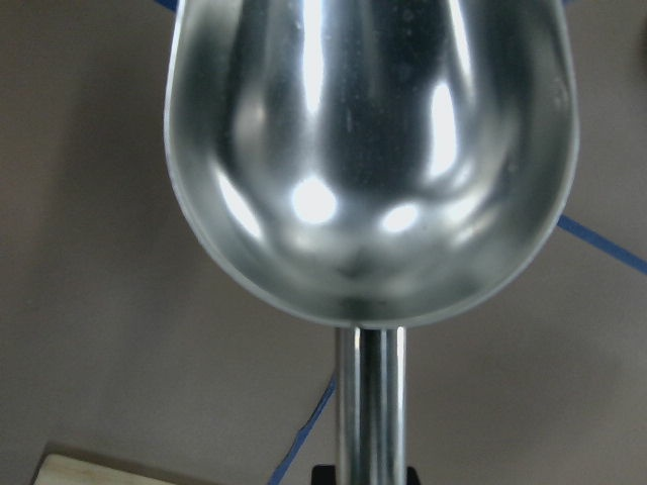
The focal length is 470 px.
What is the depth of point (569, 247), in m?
0.382
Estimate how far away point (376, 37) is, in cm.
11.9
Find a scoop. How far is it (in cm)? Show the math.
Pixel: (371, 154)
Edge pixels: (201, 242), (542, 242)
Size in pixels = 542 - 201 = 341 px
True size ≈ 8.9 cm
Distance = focal length × true size / size in pixels = 470 × 8.9 / 341 = 12.3 cm
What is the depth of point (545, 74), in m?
0.124
